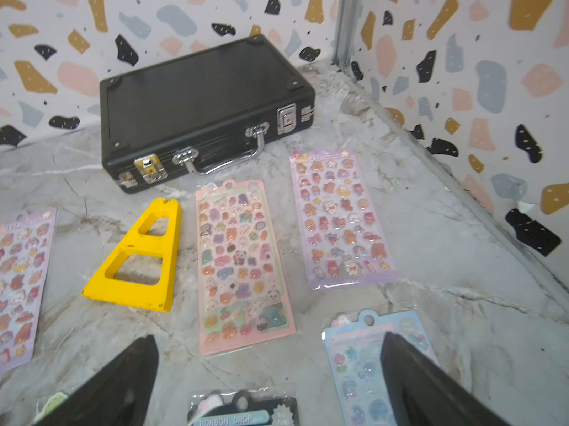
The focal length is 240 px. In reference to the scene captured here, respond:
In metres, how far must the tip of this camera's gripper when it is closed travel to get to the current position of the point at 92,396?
0.06

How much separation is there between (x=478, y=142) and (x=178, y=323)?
43.5 centimetres

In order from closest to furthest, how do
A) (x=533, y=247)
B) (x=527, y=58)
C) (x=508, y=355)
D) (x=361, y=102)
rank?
(x=508, y=355), (x=527, y=58), (x=533, y=247), (x=361, y=102)

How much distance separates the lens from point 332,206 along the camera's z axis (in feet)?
1.01

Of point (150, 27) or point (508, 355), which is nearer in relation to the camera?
point (508, 355)

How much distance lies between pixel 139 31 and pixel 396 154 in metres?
0.44

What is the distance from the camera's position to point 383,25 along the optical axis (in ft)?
1.39

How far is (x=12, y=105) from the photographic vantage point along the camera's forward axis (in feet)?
1.21

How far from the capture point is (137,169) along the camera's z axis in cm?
29.4

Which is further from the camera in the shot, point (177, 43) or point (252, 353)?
point (177, 43)

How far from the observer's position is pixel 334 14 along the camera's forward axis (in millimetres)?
477

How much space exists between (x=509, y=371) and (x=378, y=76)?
453 millimetres

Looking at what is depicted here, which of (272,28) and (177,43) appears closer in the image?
(177,43)

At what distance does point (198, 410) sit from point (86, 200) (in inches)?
11.74

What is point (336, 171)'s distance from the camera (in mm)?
340

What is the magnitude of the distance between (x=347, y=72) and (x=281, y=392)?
56.7cm

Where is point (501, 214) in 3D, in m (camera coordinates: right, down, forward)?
(0.294, 0.001, 0.344)

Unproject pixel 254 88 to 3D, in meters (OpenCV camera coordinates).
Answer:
(-0.045, -0.169, 0.345)

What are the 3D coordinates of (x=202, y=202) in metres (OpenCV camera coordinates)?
(-0.111, -0.014, 0.315)

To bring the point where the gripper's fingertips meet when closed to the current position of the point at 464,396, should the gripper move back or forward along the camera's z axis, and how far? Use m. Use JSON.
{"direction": "back", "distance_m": 0.029}

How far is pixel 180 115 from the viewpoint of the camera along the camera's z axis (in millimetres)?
317

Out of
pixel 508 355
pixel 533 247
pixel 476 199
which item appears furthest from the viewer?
pixel 476 199

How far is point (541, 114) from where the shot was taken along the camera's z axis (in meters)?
0.28

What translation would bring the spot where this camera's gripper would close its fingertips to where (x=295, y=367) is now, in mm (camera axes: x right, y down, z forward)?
(15, 81, 124)

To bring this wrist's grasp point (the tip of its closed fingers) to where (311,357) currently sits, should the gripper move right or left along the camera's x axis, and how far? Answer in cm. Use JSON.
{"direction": "right", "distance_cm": 3.0}

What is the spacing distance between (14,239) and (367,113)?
1.761 feet

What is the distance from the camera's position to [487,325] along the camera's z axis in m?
0.24
